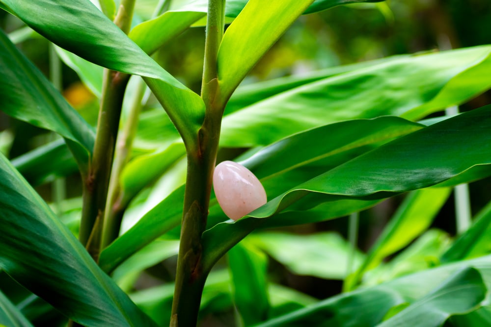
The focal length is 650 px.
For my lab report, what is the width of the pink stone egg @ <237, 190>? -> 3.1 cm
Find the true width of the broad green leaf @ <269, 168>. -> 6.0 cm
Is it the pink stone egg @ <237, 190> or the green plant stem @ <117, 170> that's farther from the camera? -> The green plant stem
